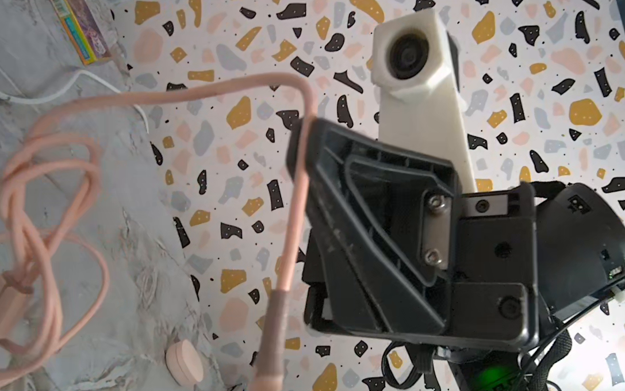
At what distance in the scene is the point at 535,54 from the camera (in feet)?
2.502

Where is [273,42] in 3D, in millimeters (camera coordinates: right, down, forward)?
(-70, -269, 780)

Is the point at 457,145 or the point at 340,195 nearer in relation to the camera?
the point at 340,195

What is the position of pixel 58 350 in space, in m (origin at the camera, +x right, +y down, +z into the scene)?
(-0.216, 0.126, 0.344)

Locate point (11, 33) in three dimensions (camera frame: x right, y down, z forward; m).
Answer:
(-0.305, -0.152, 0.446)

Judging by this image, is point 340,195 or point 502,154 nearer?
point 340,195

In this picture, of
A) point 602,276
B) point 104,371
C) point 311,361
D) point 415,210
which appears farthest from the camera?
point 311,361

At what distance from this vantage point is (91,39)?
0.573 meters

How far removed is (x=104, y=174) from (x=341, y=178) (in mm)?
484

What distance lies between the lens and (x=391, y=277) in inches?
4.63

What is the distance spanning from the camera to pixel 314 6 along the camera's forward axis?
783 mm

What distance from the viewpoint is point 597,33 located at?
76.6 centimetres

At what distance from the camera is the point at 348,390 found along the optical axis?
0.696 m

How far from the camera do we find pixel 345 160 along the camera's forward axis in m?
0.111

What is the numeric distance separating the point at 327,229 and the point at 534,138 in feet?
2.556

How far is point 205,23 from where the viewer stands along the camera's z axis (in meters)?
0.787

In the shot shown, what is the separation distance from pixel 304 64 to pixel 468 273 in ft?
2.238

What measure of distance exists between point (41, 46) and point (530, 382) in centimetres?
58.1

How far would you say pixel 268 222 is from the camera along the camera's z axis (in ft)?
2.424

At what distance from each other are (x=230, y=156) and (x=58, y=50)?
298 mm

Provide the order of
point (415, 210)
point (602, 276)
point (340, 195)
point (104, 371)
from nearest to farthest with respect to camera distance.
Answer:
point (340, 195) → point (415, 210) → point (602, 276) → point (104, 371)

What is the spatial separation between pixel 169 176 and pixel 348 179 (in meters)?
0.696

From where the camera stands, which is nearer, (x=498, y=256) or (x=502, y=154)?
(x=498, y=256)
